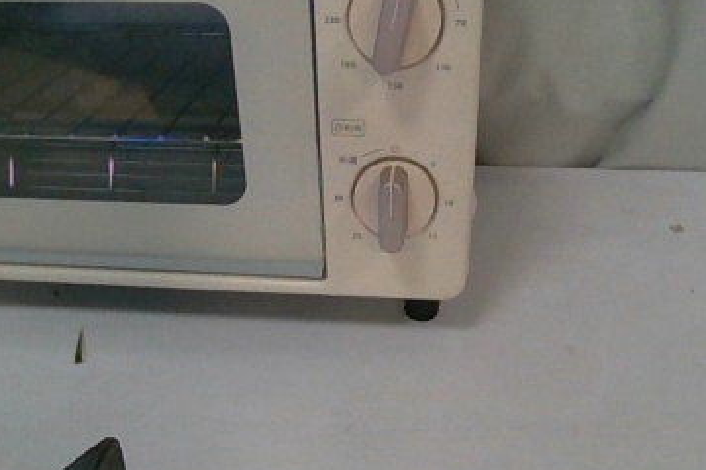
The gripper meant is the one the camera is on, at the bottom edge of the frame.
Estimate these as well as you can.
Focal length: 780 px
Prompt: How far does the hand need to go straight ahead to be even with the oven located at [32, 245]?
Response: 254mm

Prompt: What's the left-right separation from the fingertips to the oven located at [32, 245]?
Response: left by 168mm

